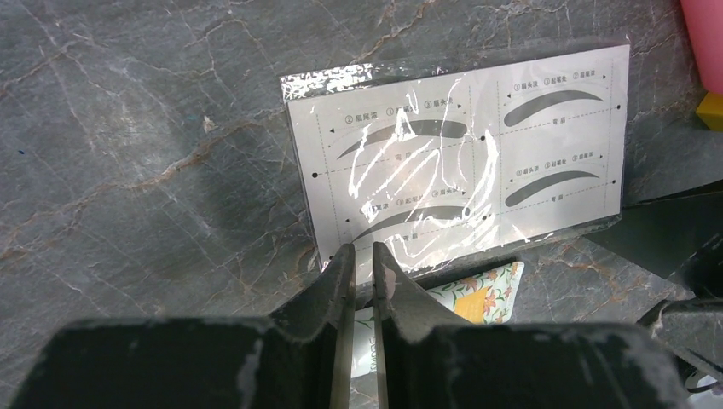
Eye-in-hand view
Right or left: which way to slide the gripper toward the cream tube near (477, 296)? right
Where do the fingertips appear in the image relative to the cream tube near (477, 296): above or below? above
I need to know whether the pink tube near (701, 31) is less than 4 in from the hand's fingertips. no
